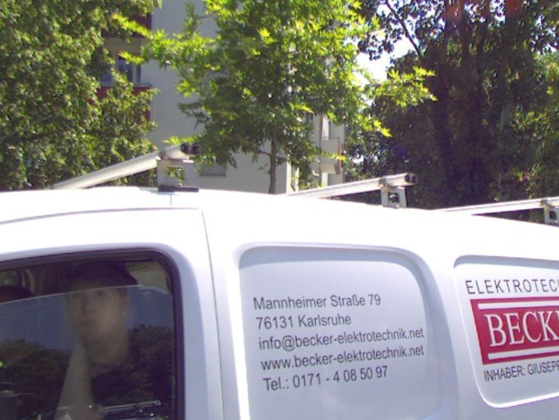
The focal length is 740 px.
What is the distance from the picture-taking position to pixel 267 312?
83.1 inches

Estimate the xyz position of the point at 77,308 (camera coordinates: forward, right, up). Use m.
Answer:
(1.83, -0.48, -0.23)

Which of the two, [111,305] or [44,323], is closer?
[44,323]

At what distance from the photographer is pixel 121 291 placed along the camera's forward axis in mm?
2078

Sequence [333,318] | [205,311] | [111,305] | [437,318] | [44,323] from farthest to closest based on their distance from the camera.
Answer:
[437,318]
[333,318]
[111,305]
[205,311]
[44,323]

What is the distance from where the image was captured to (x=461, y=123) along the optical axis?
16.1 m

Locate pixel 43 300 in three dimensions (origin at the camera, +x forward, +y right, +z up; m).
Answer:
(1.74, -0.53, -0.20)

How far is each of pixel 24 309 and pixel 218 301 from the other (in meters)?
0.50

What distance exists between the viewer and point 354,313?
90.2 inches

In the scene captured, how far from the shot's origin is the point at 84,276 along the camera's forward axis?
208 centimetres

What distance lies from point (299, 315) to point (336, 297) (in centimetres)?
19

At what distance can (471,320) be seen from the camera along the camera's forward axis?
8.31 ft

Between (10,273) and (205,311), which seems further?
(205,311)

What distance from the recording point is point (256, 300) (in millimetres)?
2071

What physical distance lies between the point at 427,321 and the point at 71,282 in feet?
3.67

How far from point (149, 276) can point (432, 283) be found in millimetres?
969

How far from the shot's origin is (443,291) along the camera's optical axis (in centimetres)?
252

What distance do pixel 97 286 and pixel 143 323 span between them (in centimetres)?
21

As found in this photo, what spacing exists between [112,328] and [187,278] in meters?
0.27

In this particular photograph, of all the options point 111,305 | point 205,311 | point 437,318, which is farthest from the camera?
point 437,318

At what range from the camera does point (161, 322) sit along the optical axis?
78.0 inches

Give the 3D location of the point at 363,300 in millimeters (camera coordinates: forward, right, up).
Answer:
(2284, 263, -272)

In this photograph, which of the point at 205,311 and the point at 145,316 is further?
the point at 145,316
